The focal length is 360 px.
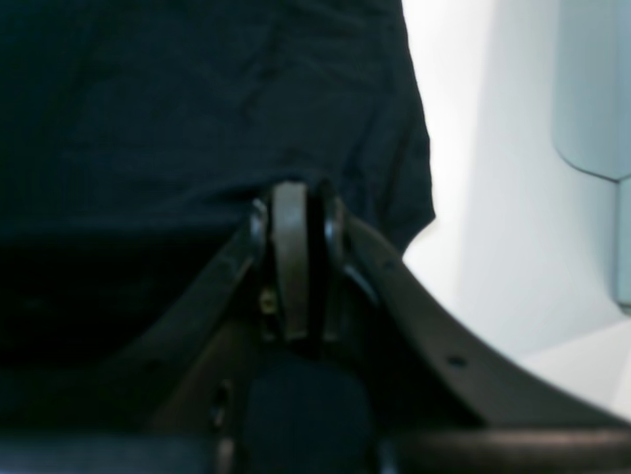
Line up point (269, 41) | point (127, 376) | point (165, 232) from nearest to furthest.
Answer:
point (127, 376)
point (165, 232)
point (269, 41)

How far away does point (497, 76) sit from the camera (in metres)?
0.297

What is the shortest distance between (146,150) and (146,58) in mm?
59

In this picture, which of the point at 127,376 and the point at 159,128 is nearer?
the point at 127,376

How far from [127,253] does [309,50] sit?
7.23 inches

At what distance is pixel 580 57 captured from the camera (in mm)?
321

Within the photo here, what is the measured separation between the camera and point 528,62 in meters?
0.307

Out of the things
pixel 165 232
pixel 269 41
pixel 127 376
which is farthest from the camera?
pixel 269 41

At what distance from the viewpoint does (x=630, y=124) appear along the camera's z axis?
30.3 centimetres

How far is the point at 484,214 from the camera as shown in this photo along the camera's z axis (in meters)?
0.269

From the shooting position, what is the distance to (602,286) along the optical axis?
27.8cm

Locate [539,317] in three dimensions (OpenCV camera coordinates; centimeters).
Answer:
(16.2, 5.8, 26.2)

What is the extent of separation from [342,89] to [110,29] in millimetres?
147

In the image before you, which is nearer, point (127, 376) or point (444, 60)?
point (127, 376)

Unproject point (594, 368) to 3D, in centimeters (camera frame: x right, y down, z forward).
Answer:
(20.3, 9.6, 26.3)

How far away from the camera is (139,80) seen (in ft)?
0.684

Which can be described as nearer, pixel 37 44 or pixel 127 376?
pixel 127 376

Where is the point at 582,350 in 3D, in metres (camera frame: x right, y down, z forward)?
(0.194, 0.083, 0.264)

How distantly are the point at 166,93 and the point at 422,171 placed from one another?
0.176 m

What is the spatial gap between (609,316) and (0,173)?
0.406 metres

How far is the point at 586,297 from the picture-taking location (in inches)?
10.76

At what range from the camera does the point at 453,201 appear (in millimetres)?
265

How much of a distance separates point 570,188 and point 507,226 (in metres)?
0.071
